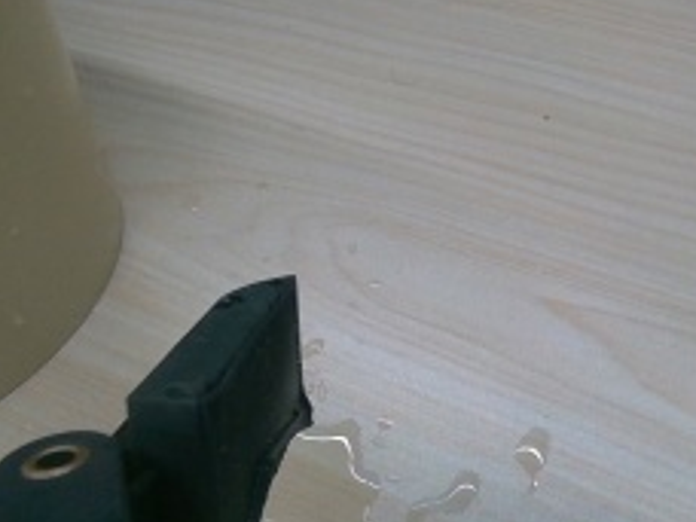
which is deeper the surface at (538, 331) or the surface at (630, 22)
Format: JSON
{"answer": "surface at (630, 22)"}
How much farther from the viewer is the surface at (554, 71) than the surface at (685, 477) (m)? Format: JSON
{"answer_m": 0.114}
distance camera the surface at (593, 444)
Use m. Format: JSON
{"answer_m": 0.157}
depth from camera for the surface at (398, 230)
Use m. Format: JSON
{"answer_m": 0.211}
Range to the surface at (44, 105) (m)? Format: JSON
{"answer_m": 0.169}
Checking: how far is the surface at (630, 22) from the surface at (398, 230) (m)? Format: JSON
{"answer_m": 0.165}
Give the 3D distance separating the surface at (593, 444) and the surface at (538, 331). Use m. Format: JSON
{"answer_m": 0.036}
